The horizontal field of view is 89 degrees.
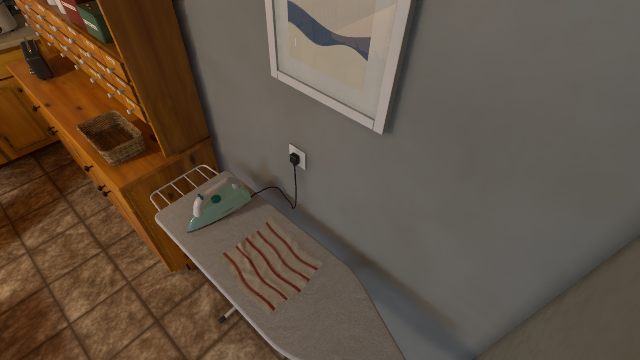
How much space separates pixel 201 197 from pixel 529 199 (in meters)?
1.036

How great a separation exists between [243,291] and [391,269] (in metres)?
0.536

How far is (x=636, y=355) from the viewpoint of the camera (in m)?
0.386

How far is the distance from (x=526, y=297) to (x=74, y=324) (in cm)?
226.5

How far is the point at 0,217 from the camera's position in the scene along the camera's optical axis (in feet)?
7.722

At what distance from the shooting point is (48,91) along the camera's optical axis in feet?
6.185

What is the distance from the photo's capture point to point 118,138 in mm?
1613

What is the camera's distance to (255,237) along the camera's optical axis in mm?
1275

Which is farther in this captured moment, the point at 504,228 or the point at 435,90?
the point at 504,228

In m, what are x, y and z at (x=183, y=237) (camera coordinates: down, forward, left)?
(0.225, 1.268, 0.533)

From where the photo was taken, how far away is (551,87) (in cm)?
54.3

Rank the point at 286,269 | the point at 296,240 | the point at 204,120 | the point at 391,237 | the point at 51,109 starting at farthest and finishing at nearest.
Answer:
1. the point at 51,109
2. the point at 204,120
3. the point at 296,240
4. the point at 286,269
5. the point at 391,237

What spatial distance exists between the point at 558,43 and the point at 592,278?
458mm

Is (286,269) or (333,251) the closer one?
(286,269)

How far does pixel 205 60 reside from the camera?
4.264 ft

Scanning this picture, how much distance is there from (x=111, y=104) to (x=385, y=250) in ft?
5.540

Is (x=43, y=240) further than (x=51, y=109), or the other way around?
(x=43, y=240)

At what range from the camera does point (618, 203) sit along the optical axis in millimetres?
568

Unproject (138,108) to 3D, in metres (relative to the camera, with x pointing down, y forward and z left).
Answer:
(-0.297, 1.346, 0.753)

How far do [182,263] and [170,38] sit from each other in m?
1.343

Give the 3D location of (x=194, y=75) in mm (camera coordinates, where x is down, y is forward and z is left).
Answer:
(-464, 1441, 557)

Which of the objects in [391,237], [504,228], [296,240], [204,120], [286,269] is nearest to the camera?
[504,228]

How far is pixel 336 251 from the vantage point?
1424 millimetres
